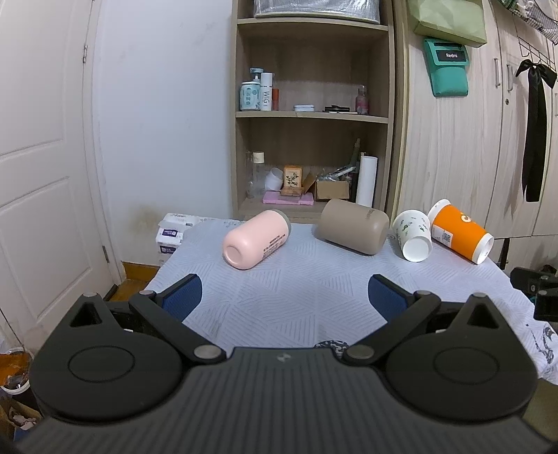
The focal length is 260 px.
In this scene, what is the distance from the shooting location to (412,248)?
15.11 inches

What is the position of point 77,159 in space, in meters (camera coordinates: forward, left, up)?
(0.957, 1.002, 0.271)

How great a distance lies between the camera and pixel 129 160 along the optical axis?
1135mm

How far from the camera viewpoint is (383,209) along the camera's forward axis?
0.795 m

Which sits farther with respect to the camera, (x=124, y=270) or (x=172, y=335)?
(x=124, y=270)

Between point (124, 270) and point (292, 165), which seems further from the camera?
point (124, 270)

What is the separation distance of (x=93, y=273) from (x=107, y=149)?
0.663 meters

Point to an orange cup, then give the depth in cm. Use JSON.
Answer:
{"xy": [460, 233], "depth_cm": 39.0}

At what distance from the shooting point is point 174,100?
103.4 cm

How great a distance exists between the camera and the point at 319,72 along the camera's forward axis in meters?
0.896

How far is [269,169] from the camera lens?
1010 mm

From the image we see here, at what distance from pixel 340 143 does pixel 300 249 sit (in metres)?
0.686

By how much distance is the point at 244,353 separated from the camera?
0.059m

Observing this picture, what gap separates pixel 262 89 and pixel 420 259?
63.5 centimetres

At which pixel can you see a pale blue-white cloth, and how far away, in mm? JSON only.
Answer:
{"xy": [296, 300], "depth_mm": 310}

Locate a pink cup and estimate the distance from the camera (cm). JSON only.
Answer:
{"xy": [256, 239], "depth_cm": 35.9}

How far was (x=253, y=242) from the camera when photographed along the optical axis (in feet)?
1.164

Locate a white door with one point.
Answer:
(42, 157)

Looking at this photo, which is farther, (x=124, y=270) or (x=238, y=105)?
(x=124, y=270)

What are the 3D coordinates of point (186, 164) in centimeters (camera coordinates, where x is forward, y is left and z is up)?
(114.2, 44.5, 23.3)

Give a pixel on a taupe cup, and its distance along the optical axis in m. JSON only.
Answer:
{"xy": [354, 231], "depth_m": 0.399}

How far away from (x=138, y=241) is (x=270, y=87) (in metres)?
1.105
